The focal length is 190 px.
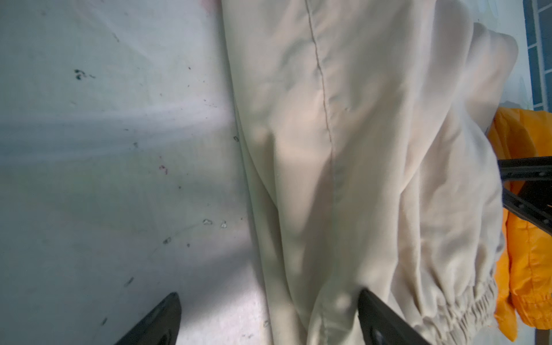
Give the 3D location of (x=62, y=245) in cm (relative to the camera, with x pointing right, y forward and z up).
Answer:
(-8.5, 7.9, -2.2)

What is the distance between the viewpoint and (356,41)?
0.337ft

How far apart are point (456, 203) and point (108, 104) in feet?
0.663

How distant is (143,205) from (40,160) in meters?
0.039

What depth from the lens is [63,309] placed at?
0.079 meters

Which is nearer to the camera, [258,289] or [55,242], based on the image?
[55,242]

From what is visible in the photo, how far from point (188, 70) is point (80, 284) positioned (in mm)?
105

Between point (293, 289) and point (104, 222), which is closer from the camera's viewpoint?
point (104, 222)

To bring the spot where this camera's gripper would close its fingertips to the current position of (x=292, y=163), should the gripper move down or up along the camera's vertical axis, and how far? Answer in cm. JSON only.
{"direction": "up", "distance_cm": 6.2}

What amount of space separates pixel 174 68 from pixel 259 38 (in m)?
0.048

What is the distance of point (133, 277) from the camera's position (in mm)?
90

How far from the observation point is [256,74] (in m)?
0.104

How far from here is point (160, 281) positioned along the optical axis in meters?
0.094

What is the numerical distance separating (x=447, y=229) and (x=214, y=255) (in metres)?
0.147

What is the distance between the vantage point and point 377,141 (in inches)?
3.77

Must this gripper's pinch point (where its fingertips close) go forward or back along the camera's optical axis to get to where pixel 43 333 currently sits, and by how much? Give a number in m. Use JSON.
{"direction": "back", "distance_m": 0.018}

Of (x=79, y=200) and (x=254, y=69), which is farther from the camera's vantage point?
(x=254, y=69)

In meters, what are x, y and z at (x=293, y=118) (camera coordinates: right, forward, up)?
(0.013, 0.101, 0.034)

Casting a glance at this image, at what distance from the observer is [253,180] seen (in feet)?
0.378

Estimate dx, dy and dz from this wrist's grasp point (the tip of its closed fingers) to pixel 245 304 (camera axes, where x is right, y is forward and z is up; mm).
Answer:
(-13, 20, -13)

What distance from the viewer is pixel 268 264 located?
0.390ft

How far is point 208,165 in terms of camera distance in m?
0.106

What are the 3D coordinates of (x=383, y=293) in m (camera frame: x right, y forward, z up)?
(0.054, 0.091, -0.047)

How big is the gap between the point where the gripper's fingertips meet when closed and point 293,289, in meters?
0.020
